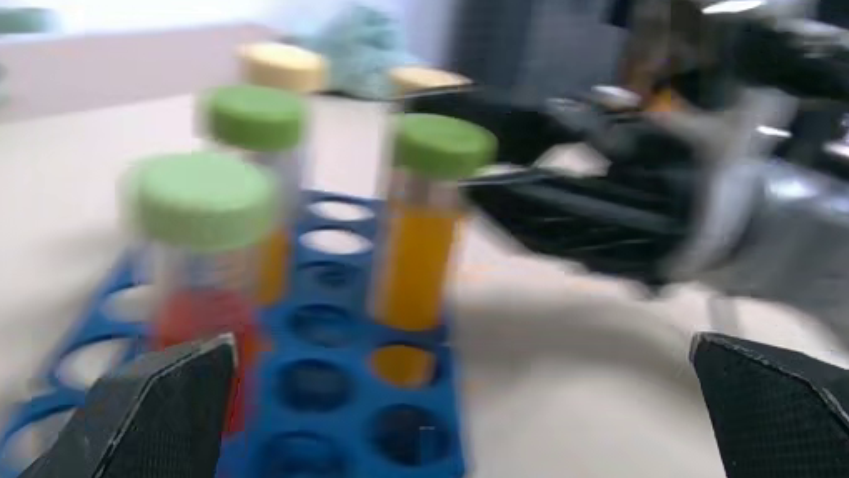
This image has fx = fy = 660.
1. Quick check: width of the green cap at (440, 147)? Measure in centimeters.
~3.4 centimeters
